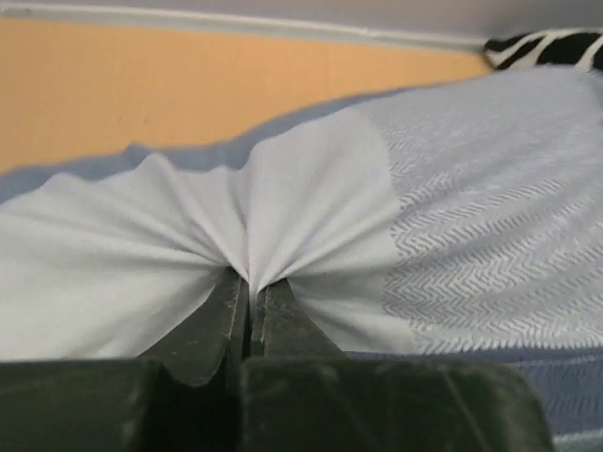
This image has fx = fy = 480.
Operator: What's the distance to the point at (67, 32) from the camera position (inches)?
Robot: 26 inches
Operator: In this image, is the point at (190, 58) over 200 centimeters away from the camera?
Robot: no
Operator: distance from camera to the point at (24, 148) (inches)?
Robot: 23 inches
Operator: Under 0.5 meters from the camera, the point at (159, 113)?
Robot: no
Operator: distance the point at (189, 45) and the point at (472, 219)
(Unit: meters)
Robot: 0.62 meters
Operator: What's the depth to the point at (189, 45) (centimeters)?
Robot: 68 centimeters
